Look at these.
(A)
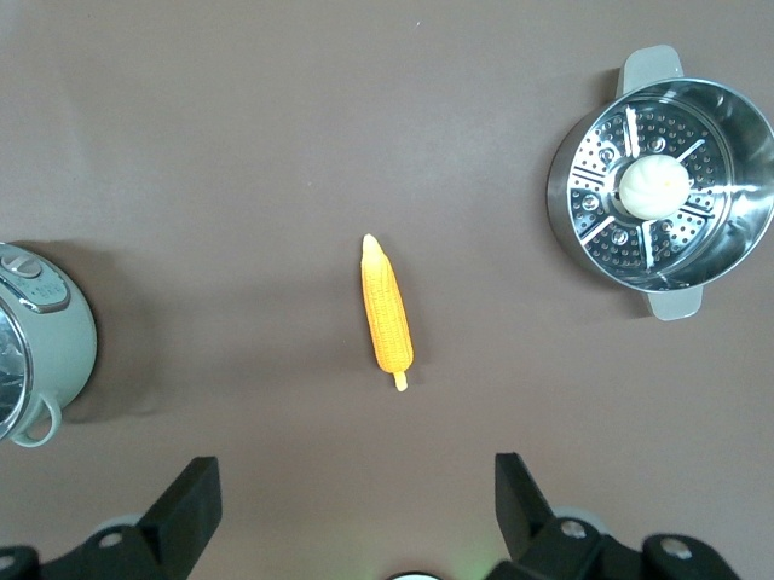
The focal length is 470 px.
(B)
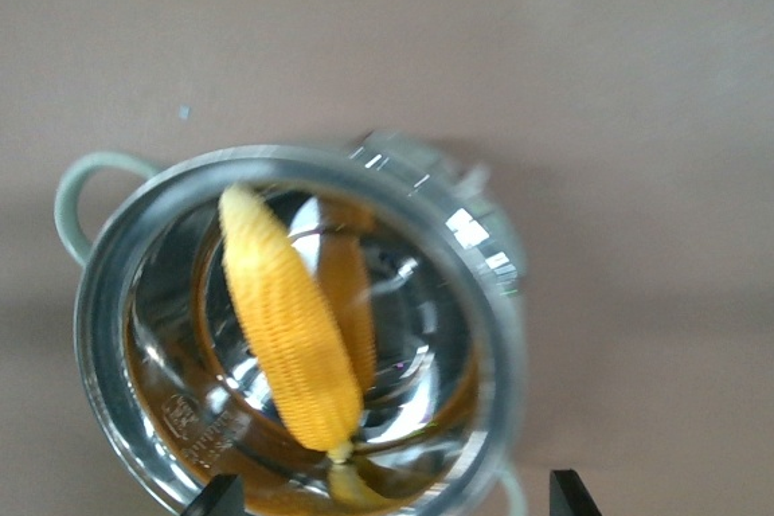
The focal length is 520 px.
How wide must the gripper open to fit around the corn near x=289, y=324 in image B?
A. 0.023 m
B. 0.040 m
B. 0.040 m
